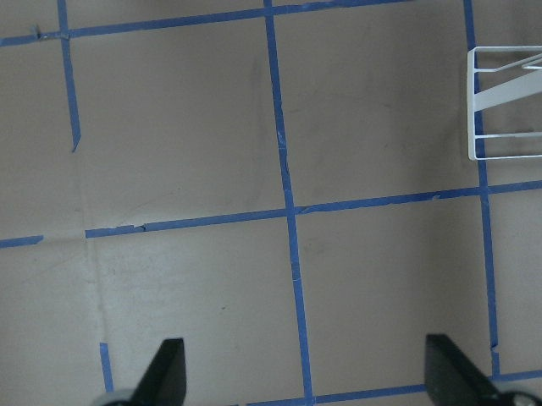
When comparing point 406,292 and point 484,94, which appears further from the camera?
point 406,292

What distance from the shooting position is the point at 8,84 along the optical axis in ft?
1.527

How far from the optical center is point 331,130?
47.3 cm

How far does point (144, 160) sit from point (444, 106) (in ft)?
1.207

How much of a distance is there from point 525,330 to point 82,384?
1.836 ft

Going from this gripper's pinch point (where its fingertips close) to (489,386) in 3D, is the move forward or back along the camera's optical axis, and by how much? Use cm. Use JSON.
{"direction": "back", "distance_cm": 4.8}

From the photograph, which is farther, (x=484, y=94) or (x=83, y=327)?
(x=83, y=327)

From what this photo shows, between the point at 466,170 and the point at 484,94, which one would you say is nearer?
the point at 484,94

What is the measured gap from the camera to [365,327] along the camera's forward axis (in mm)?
487

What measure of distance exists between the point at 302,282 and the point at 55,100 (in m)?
0.371

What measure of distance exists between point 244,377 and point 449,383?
0.411 m

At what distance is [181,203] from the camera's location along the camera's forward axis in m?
0.476

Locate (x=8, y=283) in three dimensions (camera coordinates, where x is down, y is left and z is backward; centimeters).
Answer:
(10.3, 32.9, -48.0)

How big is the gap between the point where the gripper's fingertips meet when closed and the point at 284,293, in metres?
0.329

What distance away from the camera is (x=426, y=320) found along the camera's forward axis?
0.487 metres

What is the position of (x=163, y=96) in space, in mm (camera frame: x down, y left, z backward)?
(-124, 134, -469)

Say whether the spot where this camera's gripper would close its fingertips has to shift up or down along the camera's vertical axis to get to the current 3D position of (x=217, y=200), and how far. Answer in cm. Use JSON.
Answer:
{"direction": "up", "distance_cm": 6.0}

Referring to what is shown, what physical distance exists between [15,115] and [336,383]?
0.512 m

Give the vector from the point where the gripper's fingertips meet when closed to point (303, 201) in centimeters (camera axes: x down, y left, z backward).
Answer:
(-5.9, -2.3, -31.8)

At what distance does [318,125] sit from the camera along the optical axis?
18.60 inches

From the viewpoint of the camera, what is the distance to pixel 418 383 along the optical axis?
0.492m

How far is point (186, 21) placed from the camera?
46.4 centimetres

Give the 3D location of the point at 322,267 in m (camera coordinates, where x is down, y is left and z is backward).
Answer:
(0.083, -0.057, -0.482)

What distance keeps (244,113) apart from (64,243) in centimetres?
27.0

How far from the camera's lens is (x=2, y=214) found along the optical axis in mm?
475
